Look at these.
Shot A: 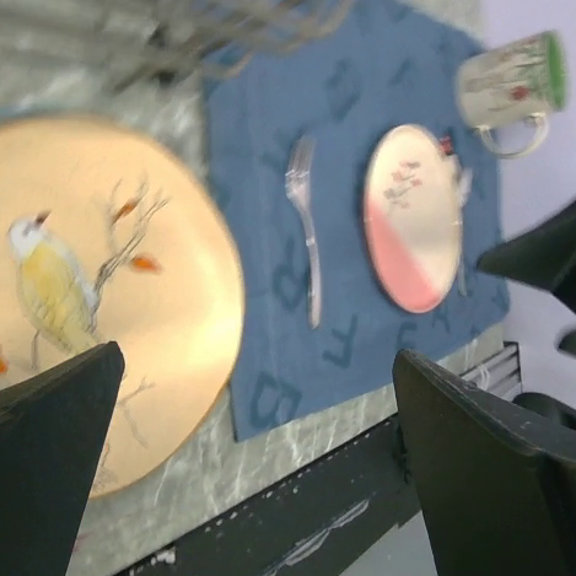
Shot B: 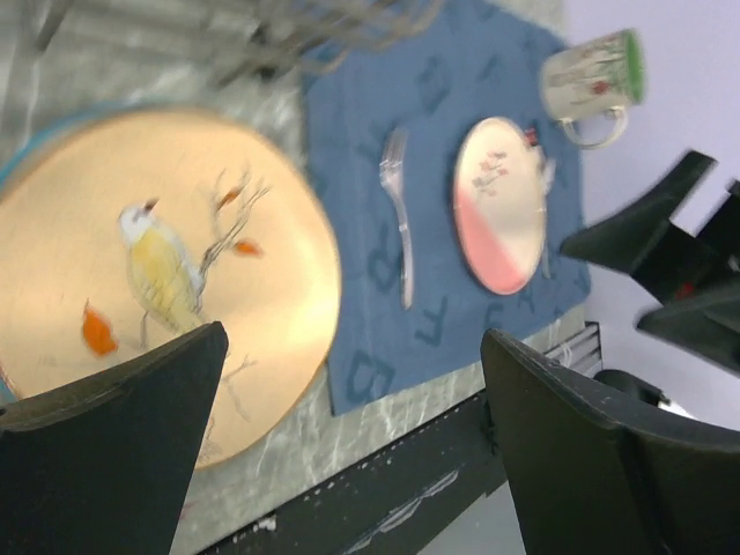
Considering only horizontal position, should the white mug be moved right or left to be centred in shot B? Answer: Left
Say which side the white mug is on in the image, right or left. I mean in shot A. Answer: Right
